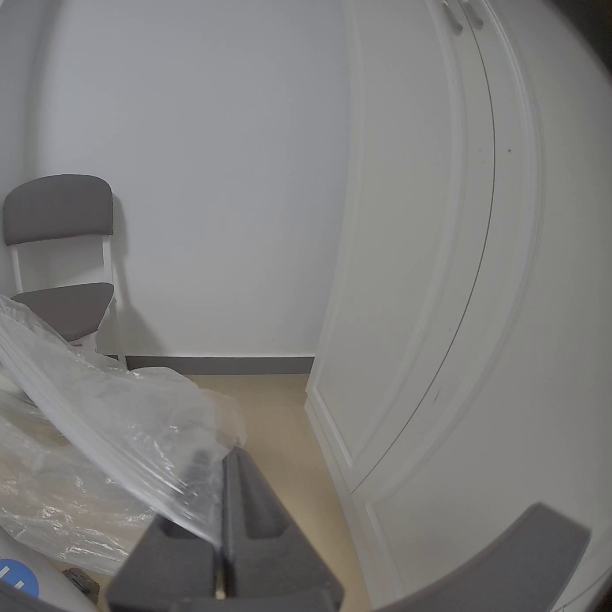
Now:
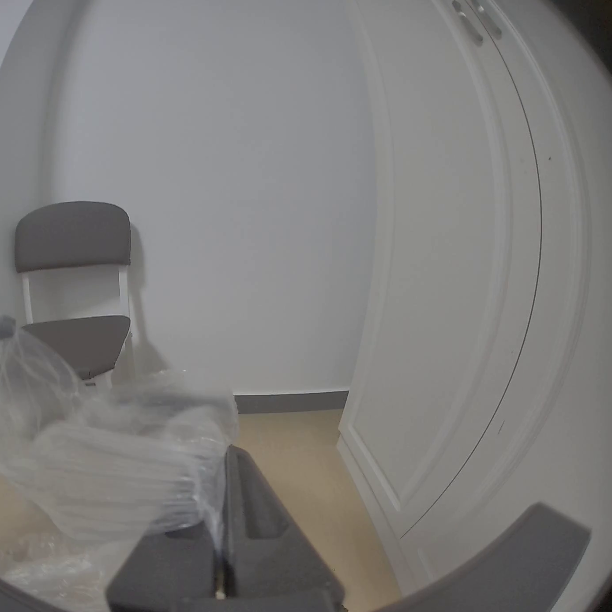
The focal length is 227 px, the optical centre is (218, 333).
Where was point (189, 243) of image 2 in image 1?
[169, 214]
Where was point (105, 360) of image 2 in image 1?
[90, 324]
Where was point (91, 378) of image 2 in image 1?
[77, 340]
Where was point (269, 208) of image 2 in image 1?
[247, 181]
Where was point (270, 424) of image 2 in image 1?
[245, 385]
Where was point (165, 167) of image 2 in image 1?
[147, 140]
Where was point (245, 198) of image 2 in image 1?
[224, 171]
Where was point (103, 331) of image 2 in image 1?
[88, 298]
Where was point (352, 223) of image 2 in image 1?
[328, 199]
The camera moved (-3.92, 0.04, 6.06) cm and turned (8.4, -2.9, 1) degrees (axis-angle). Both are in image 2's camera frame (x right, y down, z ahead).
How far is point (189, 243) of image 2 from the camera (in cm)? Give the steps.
Same point in image 1: (169, 214)
Lens distortion: too large to triangulate
Depth ≈ 69.0 cm
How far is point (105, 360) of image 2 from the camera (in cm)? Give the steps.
Same point in image 1: (90, 324)
Lens distortion: too large to triangulate
Depth ≈ 38.1 cm
